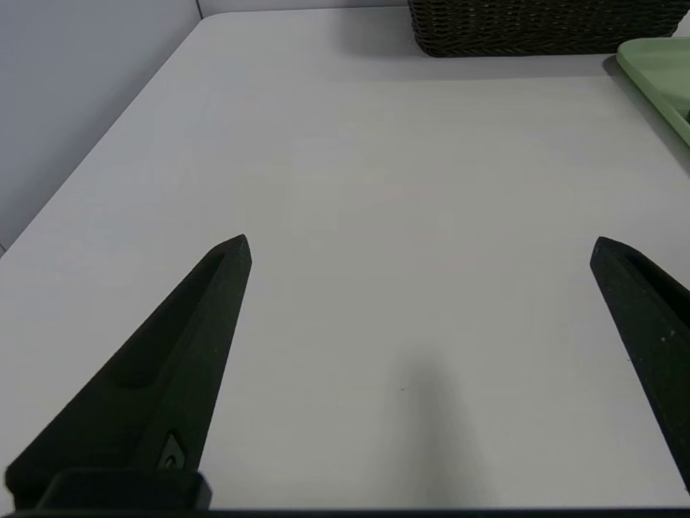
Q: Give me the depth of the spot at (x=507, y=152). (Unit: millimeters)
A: 314 millimeters
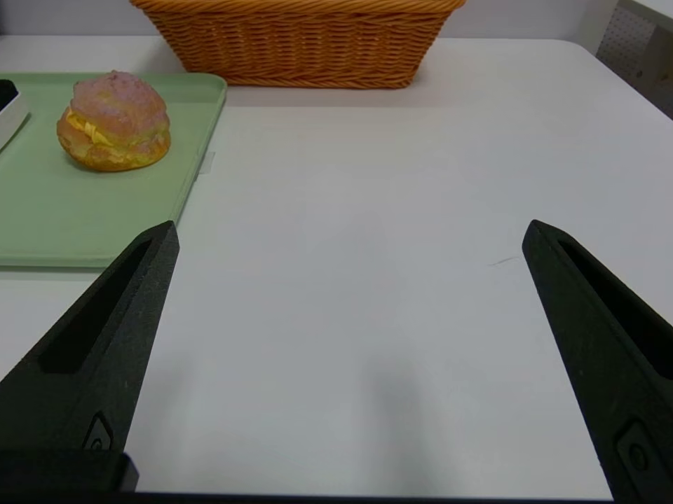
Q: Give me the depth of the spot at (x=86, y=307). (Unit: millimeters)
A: 83 millimeters
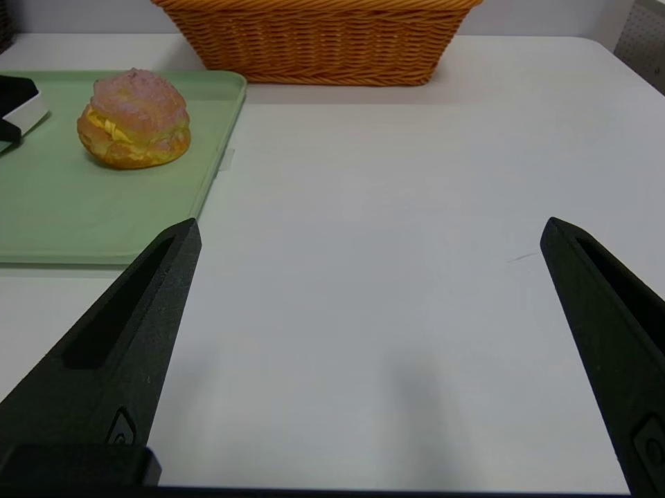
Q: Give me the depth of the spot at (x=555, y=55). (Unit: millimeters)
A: 522 millimeters
